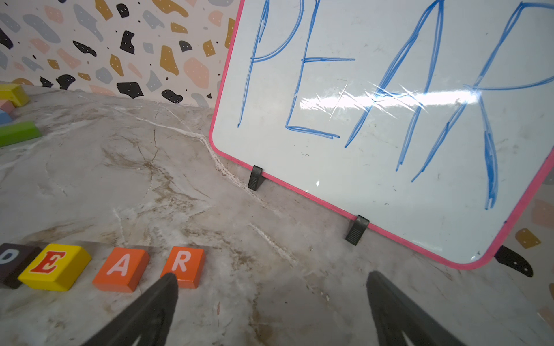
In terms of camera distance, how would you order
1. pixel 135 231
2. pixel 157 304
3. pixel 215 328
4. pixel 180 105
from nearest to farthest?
pixel 157 304
pixel 215 328
pixel 135 231
pixel 180 105

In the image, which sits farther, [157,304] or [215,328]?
[215,328]

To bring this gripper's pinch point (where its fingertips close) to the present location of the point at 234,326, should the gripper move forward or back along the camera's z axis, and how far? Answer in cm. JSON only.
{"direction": "forward", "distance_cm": 6.4}

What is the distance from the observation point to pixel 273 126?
25.2 cm

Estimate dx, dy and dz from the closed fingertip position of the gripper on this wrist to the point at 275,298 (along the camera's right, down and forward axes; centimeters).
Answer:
(0.2, 5.7, 8.1)

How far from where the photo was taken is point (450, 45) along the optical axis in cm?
17.8

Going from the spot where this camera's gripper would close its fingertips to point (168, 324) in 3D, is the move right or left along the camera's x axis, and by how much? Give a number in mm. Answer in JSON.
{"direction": "left", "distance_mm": 48}

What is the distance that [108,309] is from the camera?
0.521ft

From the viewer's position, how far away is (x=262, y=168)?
0.264m

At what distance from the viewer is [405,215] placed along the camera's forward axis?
0.675 feet

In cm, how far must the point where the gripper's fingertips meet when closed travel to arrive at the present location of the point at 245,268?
10.8

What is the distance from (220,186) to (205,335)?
155 mm

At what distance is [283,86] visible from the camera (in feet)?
0.795

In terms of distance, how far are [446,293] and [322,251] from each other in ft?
0.410

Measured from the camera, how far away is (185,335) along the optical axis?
5.97 inches

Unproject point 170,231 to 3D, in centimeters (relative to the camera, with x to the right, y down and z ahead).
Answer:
(-11.3, 6.1, 21.4)

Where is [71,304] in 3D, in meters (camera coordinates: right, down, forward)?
(-0.165, 0.101, 0.159)

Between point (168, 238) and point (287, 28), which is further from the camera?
point (287, 28)

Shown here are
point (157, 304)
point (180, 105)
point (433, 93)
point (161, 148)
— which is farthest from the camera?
point (180, 105)

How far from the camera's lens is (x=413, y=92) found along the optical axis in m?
0.193

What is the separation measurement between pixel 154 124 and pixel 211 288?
31.0 centimetres

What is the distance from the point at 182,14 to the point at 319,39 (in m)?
0.315

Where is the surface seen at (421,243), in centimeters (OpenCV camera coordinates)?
(15.5, 6.9, 20.3)

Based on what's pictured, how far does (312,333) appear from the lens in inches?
6.31

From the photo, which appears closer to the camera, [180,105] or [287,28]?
[287,28]

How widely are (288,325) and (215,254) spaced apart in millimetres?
91

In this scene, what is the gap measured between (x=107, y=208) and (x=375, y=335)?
11.83 inches
